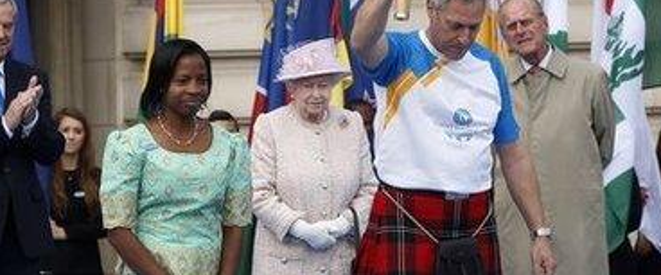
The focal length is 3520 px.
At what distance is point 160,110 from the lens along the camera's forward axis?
13255 millimetres

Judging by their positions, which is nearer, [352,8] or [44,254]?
[44,254]

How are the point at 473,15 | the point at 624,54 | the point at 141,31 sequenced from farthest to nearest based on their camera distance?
1. the point at 141,31
2. the point at 624,54
3. the point at 473,15

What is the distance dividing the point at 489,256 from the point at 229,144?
109 cm

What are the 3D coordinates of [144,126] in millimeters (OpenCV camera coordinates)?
(-701, -41, 13254)

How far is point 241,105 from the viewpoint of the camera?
21571 mm

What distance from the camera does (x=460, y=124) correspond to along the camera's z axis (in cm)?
1287

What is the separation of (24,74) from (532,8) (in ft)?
7.54

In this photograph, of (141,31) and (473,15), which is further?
(141,31)

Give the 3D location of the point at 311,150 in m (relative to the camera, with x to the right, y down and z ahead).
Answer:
(-0.08, 0.05, 14.78)

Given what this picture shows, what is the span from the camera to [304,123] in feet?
48.7

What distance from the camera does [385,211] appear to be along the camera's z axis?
42.7 feet

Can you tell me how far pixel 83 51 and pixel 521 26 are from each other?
25.1ft

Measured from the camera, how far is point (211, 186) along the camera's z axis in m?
13.2

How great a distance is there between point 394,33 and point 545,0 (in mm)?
5703

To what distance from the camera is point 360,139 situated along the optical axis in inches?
587

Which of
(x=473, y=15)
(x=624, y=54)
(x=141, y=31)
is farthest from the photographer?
(x=141, y=31)

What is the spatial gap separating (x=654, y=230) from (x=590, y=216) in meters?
2.57

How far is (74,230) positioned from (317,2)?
5.71 ft

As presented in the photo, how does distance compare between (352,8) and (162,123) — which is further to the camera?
(352,8)

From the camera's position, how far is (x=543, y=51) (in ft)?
49.8

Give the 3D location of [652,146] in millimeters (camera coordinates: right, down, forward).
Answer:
(1634, 46, 17883)

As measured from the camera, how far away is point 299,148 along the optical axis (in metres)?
14.8
